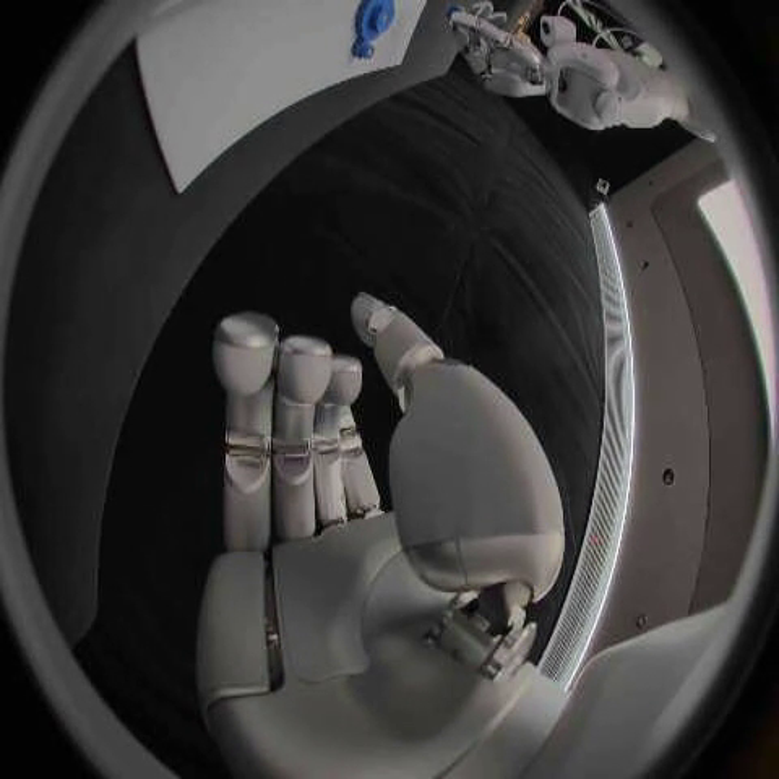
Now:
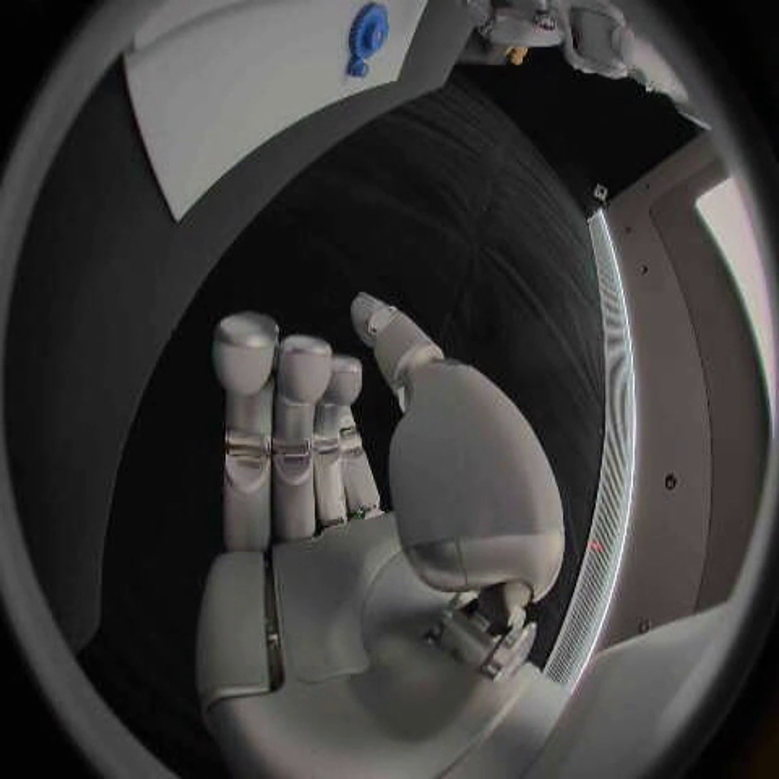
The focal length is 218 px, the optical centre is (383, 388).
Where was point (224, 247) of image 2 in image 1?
[226, 223]
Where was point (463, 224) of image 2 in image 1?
[464, 213]
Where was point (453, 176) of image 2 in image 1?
[455, 165]
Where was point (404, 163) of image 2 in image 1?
[406, 150]
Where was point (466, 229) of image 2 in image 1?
[467, 218]
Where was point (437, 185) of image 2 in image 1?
[439, 174]
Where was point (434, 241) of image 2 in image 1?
[435, 228]
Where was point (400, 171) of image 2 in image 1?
[401, 158]
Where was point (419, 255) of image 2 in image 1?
[420, 242]
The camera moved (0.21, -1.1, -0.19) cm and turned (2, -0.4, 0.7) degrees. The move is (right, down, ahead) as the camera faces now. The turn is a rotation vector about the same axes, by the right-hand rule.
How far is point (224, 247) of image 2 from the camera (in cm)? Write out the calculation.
In image 1: (226, 223)
Lens distortion: too large to triangulate
Estimated depth ≈ 17.1 cm
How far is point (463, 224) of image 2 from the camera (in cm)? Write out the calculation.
In image 1: (464, 213)
Lens distortion: too large to triangulate
Estimated depth ≈ 82.0 cm
